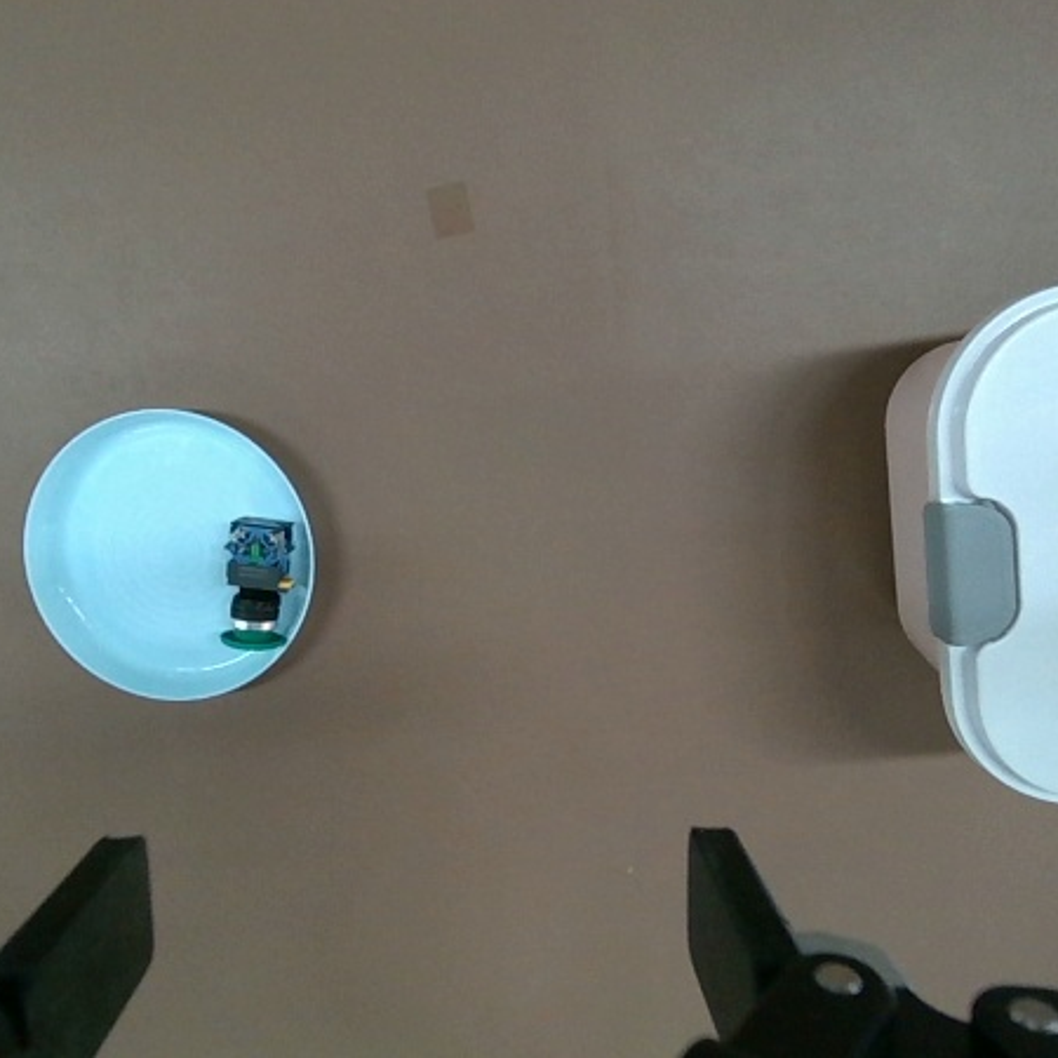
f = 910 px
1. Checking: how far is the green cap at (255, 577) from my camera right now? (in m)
0.551
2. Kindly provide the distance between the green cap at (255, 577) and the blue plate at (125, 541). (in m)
0.096
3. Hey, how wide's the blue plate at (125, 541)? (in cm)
18.6
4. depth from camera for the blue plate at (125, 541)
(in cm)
57.9
